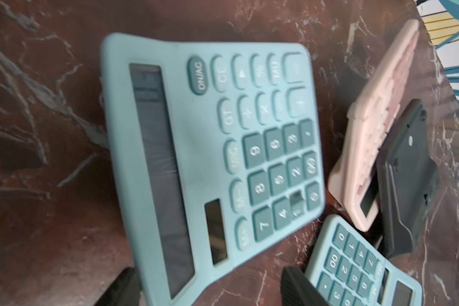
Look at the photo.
Distance from the fingertips to the calculator at 211,110: 6.8 cm.
